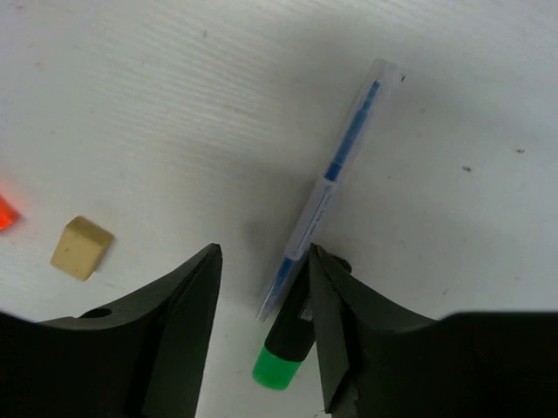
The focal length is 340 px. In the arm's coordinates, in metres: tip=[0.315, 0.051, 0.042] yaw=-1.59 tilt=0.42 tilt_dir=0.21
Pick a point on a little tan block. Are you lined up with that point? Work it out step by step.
Little tan block: at (84, 243)
Where the gripper would land: (273, 219)
Gap right in the picture: about -0.101 m
Gap up in the picture: about -0.014 m
Picture right, in the arm's axes = (cos(yaw), sin(yaw)) = (cos(-1.59), sin(-1.59)) = (-0.019, -1.000)
Picture up, in the arm's axes = (-sin(yaw), cos(yaw)) = (1.000, -0.019)
Move = gap right * picture right + gap up * picture up = -0.101 * (-0.019, -1.000) + (-0.014) * (1.000, -0.019) = (-0.012, 0.101) m
New position = tip + move = (0.315, 0.051) + (-0.012, 0.101) = (0.303, 0.152) m
Distance to move = sqrt((-0.012)^2 + 0.101^2) = 0.102 m
Lined up (within 0.02 m)? 0.102 >= 0.02, so no
